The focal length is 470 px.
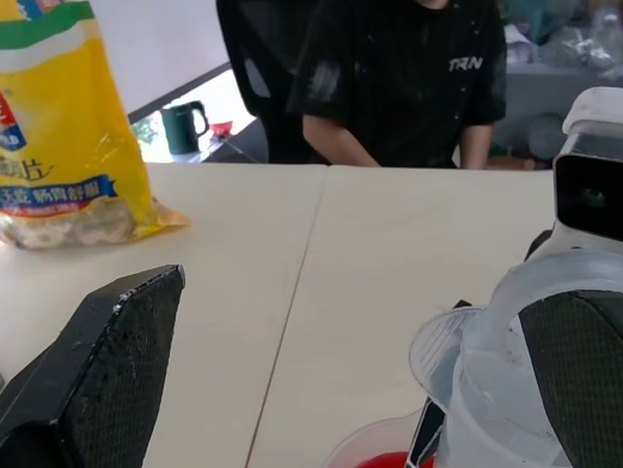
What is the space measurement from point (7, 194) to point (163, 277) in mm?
477

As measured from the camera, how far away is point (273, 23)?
935 millimetres

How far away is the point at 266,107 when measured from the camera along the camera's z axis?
0.996m

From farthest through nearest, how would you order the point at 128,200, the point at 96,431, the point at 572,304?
1. the point at 128,200
2. the point at 572,304
3. the point at 96,431

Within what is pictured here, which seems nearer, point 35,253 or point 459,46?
point 35,253

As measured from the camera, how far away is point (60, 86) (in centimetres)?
43.2

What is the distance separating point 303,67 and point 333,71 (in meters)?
0.059

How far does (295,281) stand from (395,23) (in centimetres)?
62.0

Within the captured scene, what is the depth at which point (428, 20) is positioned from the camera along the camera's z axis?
887mm

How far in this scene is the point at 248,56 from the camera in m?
0.945

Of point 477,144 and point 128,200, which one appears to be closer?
point 128,200

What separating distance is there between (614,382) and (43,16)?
0.492m

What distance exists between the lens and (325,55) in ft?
2.886

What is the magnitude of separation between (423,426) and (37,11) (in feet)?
1.501

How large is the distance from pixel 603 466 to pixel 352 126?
35.07 inches

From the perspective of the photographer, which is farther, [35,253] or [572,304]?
[35,253]

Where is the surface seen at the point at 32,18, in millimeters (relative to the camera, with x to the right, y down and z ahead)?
(-243, -188, 405)

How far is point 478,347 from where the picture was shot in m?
0.132

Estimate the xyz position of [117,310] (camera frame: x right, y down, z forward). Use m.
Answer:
(-0.030, 0.012, 0.071)

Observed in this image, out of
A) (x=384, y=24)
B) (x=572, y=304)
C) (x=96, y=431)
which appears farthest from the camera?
(x=384, y=24)

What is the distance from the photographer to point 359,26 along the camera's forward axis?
34.38 inches

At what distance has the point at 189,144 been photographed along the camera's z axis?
1.577 meters

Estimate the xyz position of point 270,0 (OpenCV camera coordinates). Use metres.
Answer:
(-0.079, -0.455, 0.923)
